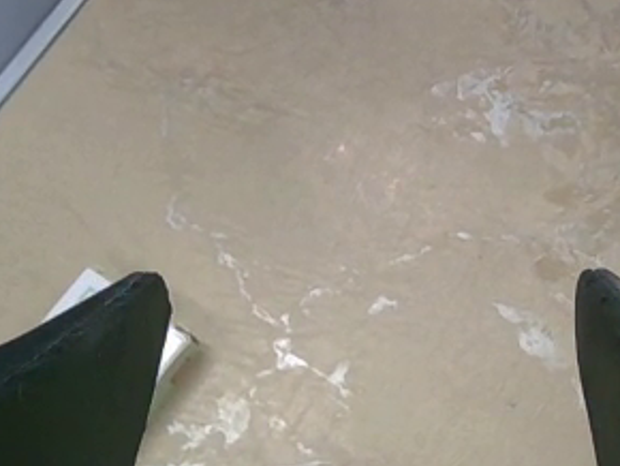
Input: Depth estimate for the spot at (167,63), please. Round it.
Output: approximately 44 centimetres
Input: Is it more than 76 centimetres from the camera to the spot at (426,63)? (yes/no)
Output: no
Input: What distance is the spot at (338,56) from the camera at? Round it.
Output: approximately 43 centimetres
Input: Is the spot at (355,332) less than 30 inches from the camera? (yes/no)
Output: yes
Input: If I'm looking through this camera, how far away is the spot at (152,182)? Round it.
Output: approximately 42 centimetres
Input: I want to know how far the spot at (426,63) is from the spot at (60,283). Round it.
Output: approximately 21 centimetres
